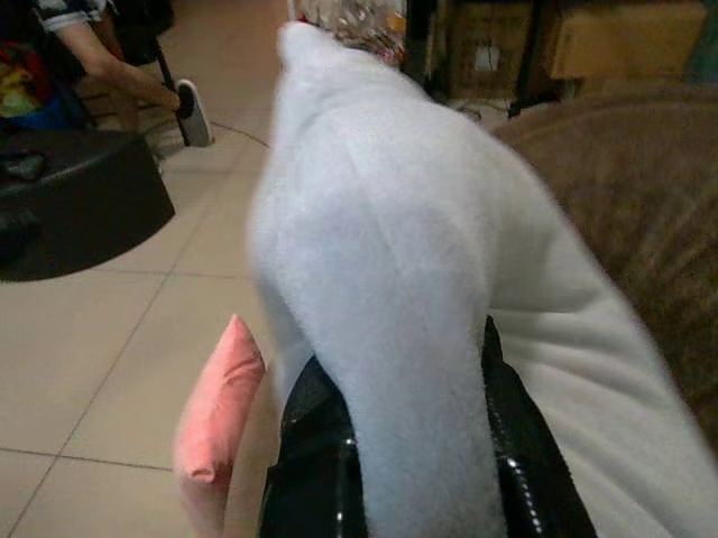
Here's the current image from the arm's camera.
**Question:** how far away is the spot at pixel column 364, row 232 from the white pillow located at column 393, row 291
Roughly is fine.
**Answer:** roughly 10 millimetres

**Question:** Estimate how far from the lens the white pillow located at column 393, row 291 is. Roughly is fine.
**Answer:** The camera is 60 millimetres from the white pillow located at column 393, row 291.

**Question:** What distance is the spot at pixel column 108, row 454 from the camera at? Roughly is fine.
**Answer:** Maybe 944 millimetres.

